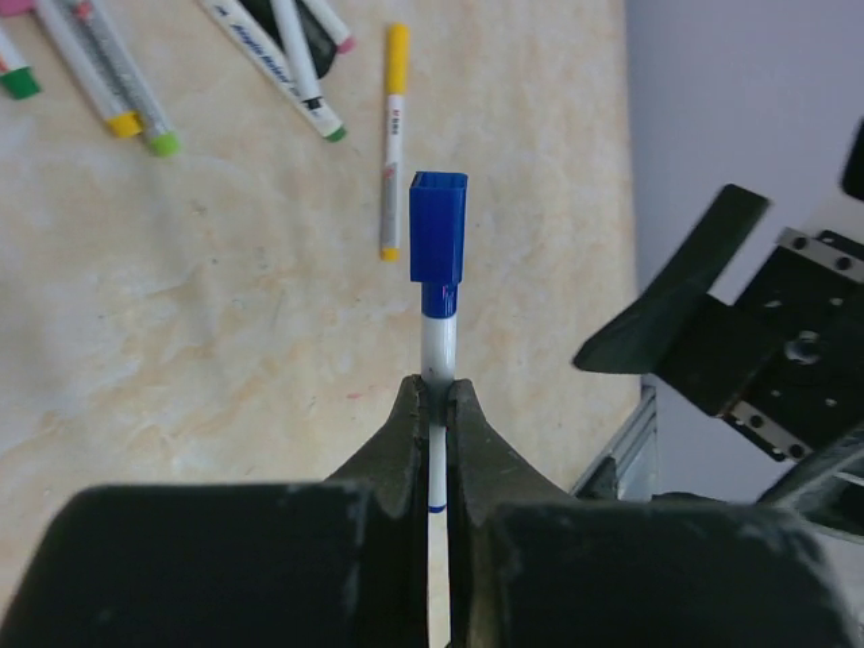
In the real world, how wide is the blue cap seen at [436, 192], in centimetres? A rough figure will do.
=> 1
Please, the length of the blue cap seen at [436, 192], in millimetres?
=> 33
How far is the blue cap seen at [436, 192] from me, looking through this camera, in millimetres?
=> 109
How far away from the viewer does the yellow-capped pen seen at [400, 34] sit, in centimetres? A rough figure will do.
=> 31
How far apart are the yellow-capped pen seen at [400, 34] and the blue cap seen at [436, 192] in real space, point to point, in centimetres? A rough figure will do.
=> 25
